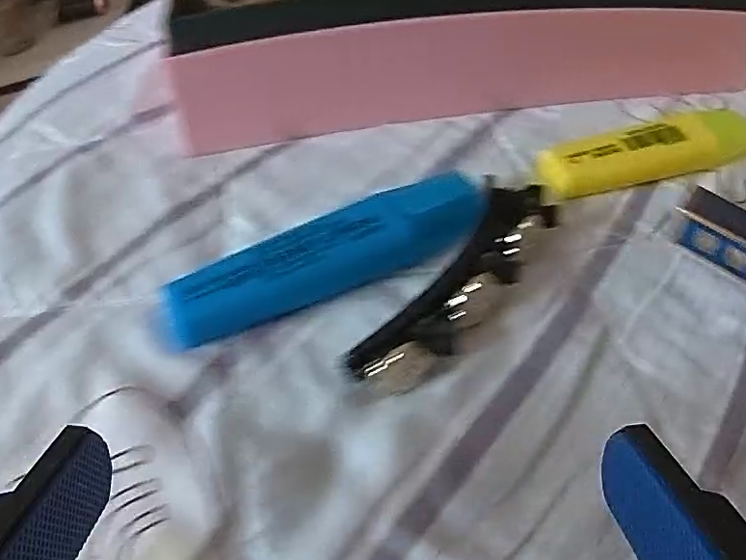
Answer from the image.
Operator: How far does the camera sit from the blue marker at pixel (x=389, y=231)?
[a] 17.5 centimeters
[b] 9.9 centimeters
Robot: [a]
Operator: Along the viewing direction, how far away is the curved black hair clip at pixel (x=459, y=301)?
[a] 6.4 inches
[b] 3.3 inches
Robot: [a]
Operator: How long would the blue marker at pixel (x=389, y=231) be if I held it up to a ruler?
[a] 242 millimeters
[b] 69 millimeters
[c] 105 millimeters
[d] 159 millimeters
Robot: [c]
